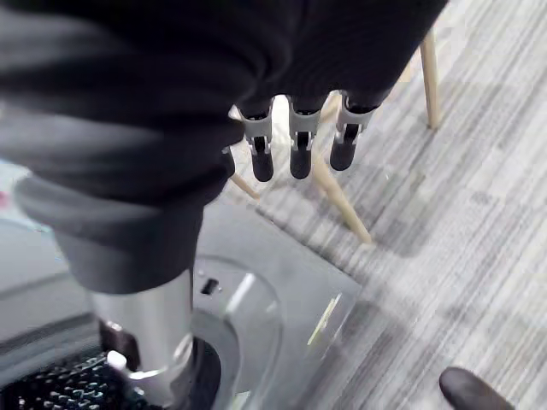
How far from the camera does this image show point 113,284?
0.06 metres

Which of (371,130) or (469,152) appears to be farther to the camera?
(371,130)

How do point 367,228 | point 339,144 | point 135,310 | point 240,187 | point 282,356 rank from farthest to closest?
point 240,187 > point 367,228 > point 282,356 > point 339,144 > point 135,310

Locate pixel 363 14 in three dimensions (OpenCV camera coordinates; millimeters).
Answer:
(23, -45, 60)

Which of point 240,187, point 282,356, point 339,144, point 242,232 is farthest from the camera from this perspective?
point 240,187

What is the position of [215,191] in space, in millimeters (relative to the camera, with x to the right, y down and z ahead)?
(-11, -6, 65)

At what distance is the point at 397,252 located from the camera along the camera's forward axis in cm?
56.4

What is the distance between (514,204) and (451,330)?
0.26m

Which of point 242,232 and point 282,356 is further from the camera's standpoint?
point 282,356

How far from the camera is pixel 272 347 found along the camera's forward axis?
37.3 centimetres

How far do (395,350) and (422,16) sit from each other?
22.05 inches

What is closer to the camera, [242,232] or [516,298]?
[242,232]

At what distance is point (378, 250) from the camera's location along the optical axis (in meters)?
0.59

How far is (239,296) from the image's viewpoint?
30.1 cm

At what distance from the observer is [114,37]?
3.9 centimetres

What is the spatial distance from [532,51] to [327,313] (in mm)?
740

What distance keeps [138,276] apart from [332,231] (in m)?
0.64

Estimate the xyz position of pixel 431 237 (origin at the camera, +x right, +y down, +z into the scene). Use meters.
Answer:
(0.342, 0.038, 0.543)

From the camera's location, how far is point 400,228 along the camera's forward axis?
0.58 m

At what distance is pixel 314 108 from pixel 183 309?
4.59 inches

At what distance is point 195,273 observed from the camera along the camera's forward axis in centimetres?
25.6

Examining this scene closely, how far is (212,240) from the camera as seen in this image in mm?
255

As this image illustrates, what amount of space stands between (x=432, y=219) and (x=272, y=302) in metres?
0.41
